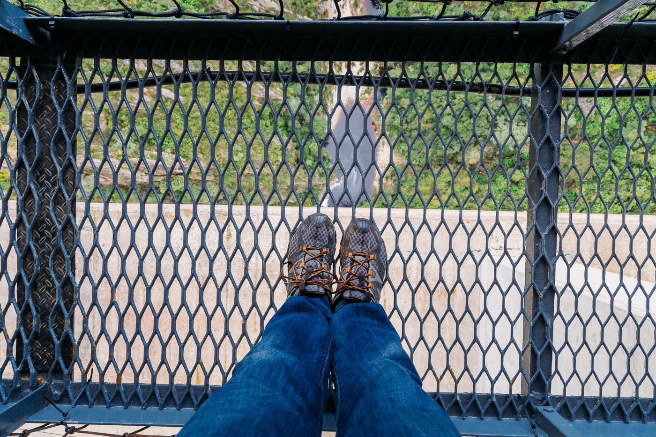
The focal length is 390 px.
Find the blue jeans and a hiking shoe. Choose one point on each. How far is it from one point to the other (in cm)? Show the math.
Blue jeans: pixel (306, 376), depth ~ 63.5 cm
Hiking shoe: pixel (361, 263), depth ~ 91.1 cm
Offset in the image plane ~ 19.0 cm
Depth offset = 91.1 - 63.5 = 27.6 cm
Distance = sqrt(offset in the image plane**2 + depth offset**2) = sqrt(19.0**2 + 27.6**2) = 33.5 cm
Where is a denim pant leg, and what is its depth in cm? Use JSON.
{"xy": [275, 380], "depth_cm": 59.2}
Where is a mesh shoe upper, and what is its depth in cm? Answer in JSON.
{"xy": [310, 257], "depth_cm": 92.5}
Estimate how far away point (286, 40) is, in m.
0.82
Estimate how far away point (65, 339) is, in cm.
84.9
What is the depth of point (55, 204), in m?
0.83
